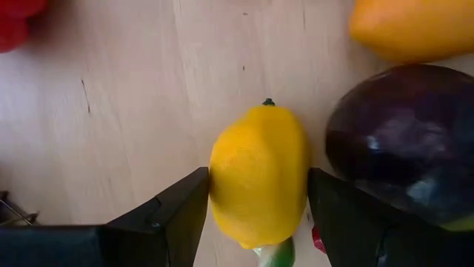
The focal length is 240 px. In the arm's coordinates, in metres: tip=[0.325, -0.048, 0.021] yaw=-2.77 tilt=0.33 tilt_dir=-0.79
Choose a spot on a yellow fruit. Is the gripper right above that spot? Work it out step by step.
Yellow fruit: pixel (258, 178)
Going straight down, the gripper lands at: (261, 177)
Gap right in the image ≈ 0.000 m
Gap up in the image ≈ 0.002 m
Image right, in the arm's axes = (cos(yaw), sin(yaw)) = (cos(-2.77), sin(-2.77)) = (-0.932, -0.363)
Image up, in the arm's axes = (-sin(yaw), cos(yaw)) = (0.363, -0.932)
Move = gap right × image right + gap up × image up = 0.000 × (-0.932, -0.363) + 0.002 × (0.363, -0.932) = (0.001, -0.002) m
Goal = tip + move = (0.325, -0.048) + (0.001, -0.002) = (0.326, -0.050) m
Distance to move = √(0.001² + (-0.002)²) = 0.002 m
Lined up (within 0.02 m)? 0.002 < 0.02, so yes
